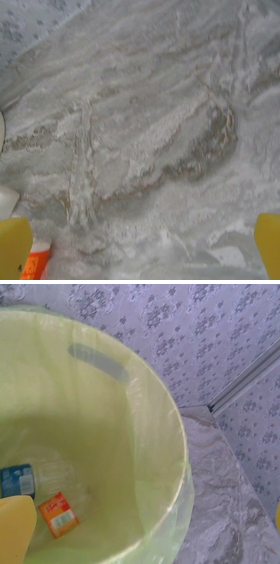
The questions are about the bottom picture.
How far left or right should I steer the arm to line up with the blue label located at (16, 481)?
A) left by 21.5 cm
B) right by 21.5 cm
A)

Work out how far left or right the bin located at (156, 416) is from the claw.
Right by 0.2 cm.

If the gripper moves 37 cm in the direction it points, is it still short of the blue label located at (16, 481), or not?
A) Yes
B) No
B)

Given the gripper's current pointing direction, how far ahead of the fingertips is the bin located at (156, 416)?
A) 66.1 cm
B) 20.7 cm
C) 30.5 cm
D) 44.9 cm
B)

